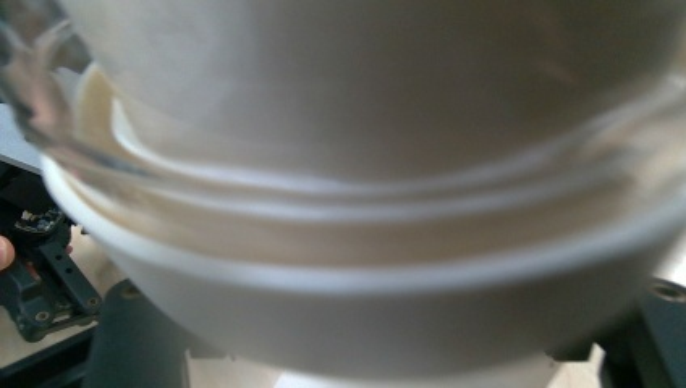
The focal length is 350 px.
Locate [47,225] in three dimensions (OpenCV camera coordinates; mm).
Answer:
(-177, 19, 209)

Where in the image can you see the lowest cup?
(356, 322)

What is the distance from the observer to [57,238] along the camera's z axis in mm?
211

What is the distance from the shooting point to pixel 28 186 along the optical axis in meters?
0.204

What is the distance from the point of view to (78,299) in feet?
0.653

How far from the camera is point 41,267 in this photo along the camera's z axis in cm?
20.2

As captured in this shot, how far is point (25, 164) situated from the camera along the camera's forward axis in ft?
0.595

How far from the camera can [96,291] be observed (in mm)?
209

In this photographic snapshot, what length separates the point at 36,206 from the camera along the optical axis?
20.7 centimetres

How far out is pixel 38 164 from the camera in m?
0.187
